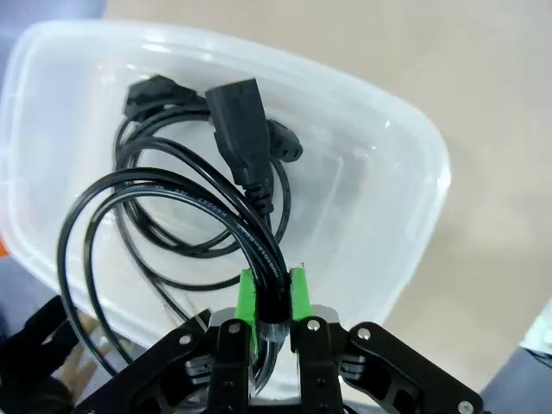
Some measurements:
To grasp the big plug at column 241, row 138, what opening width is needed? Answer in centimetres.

2.0 centimetres

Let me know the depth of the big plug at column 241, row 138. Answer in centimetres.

12.3 centimetres

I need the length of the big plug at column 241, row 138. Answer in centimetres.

5.9 centimetres

